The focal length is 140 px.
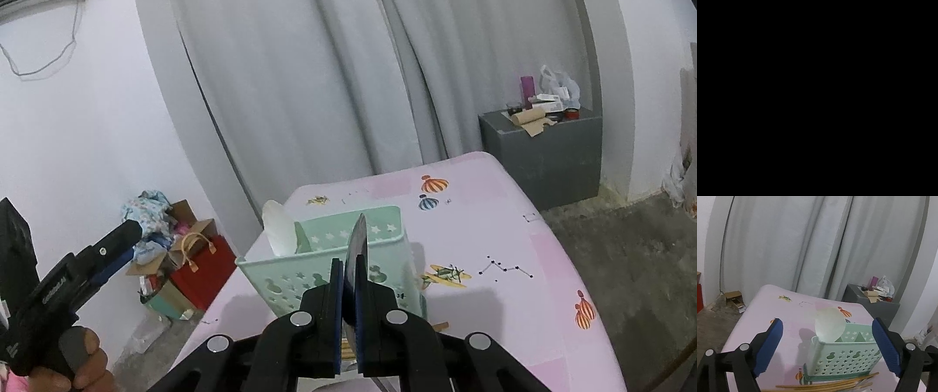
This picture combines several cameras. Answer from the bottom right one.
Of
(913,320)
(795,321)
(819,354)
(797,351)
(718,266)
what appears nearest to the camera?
(819,354)

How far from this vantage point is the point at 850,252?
109.1 cm

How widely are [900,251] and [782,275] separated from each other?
1293 mm

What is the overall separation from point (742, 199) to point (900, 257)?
1767mm

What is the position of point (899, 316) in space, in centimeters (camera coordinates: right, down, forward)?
(95.3, 27.6, 136.3)

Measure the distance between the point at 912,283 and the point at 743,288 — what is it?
5.745 ft

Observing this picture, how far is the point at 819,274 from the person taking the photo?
1.08 meters

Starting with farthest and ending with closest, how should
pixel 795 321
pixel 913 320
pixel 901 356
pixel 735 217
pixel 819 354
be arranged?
pixel 913 320 → pixel 735 217 → pixel 795 321 → pixel 819 354 → pixel 901 356

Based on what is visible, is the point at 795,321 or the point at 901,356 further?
the point at 795,321

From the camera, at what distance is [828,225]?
947 mm

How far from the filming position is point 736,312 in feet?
3.49

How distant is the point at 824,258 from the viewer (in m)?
1.04

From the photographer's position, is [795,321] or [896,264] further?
[896,264]

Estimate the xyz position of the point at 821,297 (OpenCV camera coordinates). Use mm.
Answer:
(38, 31, 1225)

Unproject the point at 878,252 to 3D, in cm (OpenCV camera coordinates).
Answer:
(63.5, -42.9, 127.4)

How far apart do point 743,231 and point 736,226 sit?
0.415 ft

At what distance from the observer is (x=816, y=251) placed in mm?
1009

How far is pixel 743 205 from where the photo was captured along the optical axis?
85.2 centimetres

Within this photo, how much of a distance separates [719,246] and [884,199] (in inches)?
65.59

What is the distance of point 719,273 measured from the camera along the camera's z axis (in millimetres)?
1071

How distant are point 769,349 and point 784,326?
357 mm

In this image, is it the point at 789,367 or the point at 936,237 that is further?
the point at 936,237

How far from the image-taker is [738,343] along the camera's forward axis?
29.9 centimetres
